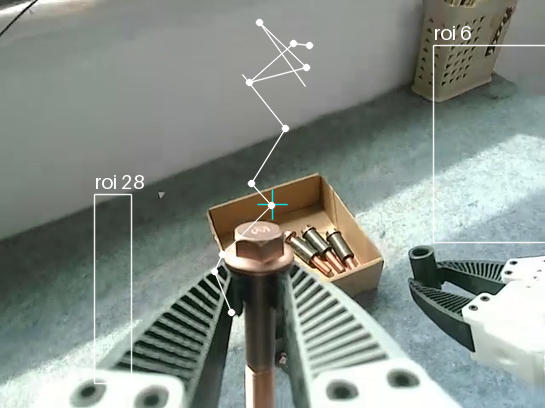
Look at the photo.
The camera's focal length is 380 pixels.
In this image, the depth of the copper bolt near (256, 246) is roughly 11.0 centimeters.
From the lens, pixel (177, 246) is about 49.9 centimeters away.
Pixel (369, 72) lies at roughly 67.0 centimeters from the camera.
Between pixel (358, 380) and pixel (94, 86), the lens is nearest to pixel (358, 380).
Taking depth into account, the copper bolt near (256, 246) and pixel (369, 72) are 63.4 centimeters apart.
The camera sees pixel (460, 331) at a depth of 23.0 centimeters.
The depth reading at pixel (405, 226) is 49.6 centimeters.
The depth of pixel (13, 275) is 48.5 centimeters.
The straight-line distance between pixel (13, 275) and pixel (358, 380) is 53.9 centimeters.
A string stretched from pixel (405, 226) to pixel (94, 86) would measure 42.5 centimeters.
